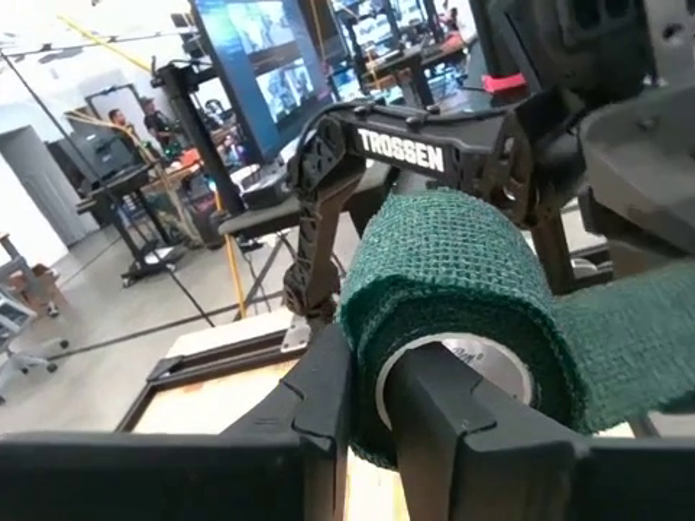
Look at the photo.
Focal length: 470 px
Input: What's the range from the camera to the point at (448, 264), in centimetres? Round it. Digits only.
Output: 9
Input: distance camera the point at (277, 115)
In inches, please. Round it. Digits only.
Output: 44
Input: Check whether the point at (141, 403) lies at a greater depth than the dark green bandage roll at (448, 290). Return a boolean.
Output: true
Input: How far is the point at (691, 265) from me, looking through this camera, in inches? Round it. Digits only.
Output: 5
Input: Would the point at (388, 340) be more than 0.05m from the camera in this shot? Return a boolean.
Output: true
